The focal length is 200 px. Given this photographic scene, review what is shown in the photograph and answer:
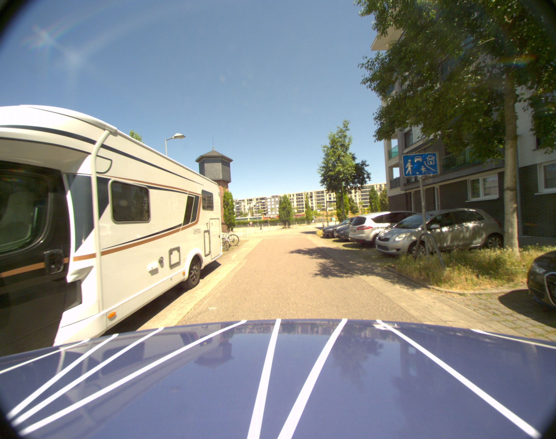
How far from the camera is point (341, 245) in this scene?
1117 cm

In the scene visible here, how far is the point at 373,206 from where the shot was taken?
35977 millimetres

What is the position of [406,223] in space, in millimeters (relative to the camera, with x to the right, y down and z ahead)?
(4788, 61, 7340)

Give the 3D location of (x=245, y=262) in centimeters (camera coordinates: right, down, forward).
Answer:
(-132, 162, 778)

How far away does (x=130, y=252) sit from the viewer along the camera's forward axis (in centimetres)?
266

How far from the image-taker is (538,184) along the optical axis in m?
8.02

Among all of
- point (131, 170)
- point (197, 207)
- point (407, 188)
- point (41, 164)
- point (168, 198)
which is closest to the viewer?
point (41, 164)

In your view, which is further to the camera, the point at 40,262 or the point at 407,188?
the point at 407,188

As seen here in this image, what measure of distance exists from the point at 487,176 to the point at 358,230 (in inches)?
295

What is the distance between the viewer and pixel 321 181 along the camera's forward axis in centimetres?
1728

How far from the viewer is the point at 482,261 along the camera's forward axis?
15.4 ft

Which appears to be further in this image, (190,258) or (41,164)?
(190,258)

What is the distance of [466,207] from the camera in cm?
1117

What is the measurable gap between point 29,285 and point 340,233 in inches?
454

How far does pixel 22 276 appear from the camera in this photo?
1.63 m

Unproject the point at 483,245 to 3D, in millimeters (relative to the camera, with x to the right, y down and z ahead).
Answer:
(6403, 735, 6119)

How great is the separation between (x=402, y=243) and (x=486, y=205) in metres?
7.81

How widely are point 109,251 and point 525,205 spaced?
14.2m

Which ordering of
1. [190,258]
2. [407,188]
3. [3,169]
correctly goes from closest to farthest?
[3,169], [190,258], [407,188]

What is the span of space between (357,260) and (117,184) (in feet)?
24.0

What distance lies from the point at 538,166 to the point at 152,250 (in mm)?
13800

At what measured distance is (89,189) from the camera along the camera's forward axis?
213 cm

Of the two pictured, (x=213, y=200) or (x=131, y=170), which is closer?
(x=131, y=170)
